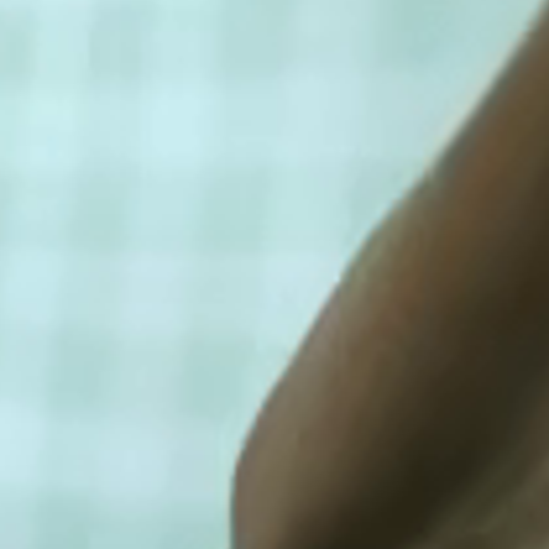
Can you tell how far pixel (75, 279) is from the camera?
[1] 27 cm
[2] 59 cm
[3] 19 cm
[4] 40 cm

[2] 59 cm

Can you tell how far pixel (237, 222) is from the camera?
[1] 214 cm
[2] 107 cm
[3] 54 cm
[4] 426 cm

[3] 54 cm

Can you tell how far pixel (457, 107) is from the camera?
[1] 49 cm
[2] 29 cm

[1] 49 cm

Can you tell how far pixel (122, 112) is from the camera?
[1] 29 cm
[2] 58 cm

[2] 58 cm

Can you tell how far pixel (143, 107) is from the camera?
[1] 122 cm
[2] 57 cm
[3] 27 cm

[2] 57 cm

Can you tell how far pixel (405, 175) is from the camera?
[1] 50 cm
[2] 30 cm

[1] 50 cm

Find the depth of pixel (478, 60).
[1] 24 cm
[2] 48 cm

[2] 48 cm

